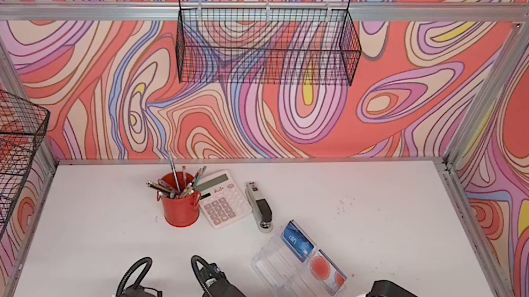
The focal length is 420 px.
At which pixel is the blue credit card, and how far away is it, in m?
(294, 237), 0.955 m
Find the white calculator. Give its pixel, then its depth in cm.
(227, 204), 111.4 cm
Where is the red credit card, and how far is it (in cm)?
(322, 267), 90.2 cm
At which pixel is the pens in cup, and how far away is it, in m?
(178, 188), 1.056 m
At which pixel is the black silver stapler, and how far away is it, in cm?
(263, 211), 105.9 cm
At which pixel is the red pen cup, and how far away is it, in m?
(179, 196), 0.987 m
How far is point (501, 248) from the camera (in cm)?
105.8
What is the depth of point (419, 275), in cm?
100.0
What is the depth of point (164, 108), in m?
1.149
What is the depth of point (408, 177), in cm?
122.7
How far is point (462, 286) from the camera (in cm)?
98.7
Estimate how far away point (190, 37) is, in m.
1.006
